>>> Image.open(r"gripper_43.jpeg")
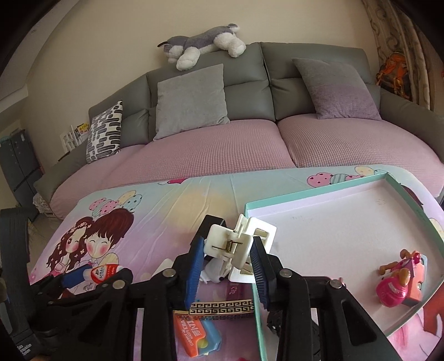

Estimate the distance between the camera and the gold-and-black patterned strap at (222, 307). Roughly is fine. 141 mm
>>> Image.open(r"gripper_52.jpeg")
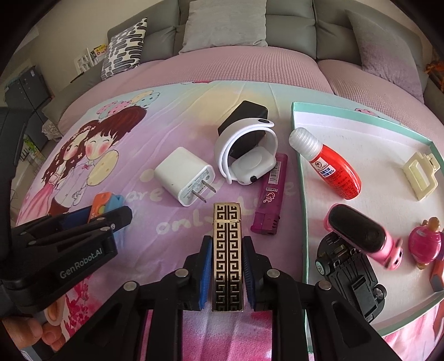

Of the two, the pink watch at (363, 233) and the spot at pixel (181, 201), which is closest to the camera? the pink watch at (363, 233)
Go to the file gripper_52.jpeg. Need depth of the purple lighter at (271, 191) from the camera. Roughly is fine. 136 mm
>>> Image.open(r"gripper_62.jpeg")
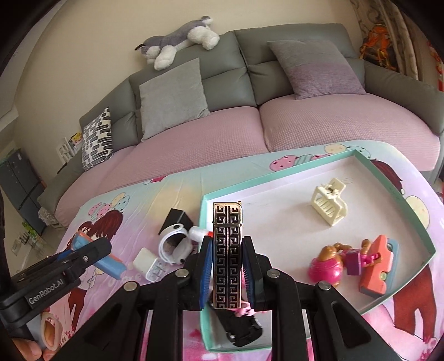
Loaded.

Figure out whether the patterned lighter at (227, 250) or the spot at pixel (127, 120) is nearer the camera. the patterned lighter at (227, 250)
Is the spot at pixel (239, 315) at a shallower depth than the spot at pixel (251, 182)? yes
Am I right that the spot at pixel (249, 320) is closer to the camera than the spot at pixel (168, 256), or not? yes
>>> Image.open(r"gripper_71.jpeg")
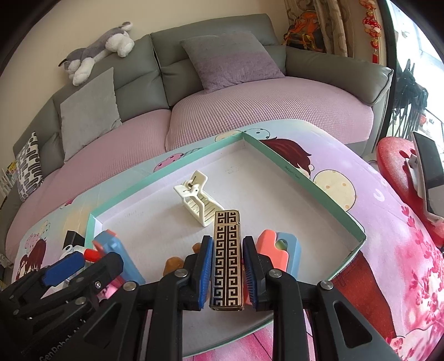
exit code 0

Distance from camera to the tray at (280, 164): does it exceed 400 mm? no
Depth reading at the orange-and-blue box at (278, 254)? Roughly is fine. 129 mm
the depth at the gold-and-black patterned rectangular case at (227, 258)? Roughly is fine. 108 mm
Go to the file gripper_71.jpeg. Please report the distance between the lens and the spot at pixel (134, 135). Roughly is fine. 491 mm
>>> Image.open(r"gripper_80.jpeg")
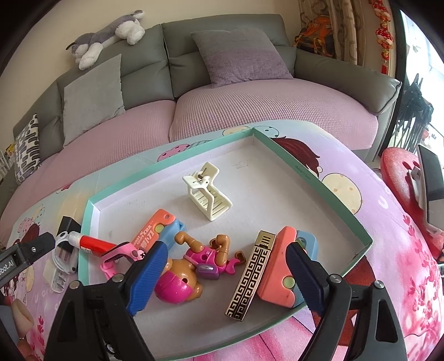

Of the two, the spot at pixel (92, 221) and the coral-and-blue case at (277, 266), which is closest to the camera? the coral-and-blue case at (277, 266)
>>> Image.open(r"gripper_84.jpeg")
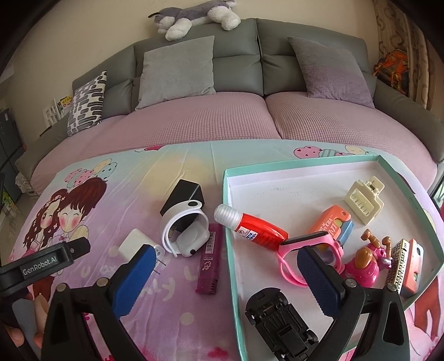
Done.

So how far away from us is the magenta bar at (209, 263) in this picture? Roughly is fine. 160 mm
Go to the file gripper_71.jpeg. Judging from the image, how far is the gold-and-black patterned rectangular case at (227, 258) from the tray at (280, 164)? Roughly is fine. 146 mm
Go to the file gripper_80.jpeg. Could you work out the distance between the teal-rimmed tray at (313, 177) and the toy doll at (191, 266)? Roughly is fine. 155 mm
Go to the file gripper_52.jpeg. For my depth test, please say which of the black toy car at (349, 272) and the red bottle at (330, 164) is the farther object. the red bottle
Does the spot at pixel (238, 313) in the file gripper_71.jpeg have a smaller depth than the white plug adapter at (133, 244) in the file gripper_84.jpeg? yes
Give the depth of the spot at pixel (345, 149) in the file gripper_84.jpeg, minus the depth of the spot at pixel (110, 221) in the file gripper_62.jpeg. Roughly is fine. -92 mm
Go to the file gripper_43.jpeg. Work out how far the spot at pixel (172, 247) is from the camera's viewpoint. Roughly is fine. 250 mm
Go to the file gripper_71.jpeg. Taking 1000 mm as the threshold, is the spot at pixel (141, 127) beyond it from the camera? no
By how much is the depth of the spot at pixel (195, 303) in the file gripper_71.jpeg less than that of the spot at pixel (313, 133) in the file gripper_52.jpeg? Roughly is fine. 106 mm
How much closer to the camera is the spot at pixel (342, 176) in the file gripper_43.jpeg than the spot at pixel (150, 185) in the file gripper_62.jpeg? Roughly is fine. 145 mm
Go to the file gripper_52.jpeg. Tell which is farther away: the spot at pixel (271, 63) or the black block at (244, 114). the spot at pixel (271, 63)
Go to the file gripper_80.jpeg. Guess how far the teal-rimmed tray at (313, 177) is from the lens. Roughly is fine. 173 mm
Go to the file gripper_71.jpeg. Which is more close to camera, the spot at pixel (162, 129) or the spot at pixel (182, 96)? the spot at pixel (162, 129)
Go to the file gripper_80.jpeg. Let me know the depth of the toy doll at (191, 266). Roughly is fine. 132 mm
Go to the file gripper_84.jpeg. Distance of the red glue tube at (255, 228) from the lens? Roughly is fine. 149 mm
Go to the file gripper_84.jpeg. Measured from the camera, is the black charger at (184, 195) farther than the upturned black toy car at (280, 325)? yes
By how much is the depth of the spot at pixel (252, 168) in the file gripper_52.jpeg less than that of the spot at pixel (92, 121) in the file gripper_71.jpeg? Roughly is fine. 434 mm
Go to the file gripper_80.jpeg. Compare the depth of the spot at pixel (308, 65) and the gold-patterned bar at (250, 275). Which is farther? the spot at pixel (308, 65)
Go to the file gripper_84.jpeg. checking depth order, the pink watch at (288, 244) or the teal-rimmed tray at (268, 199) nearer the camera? the pink watch
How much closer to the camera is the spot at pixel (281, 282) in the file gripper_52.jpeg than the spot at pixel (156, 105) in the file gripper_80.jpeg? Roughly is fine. 573 mm
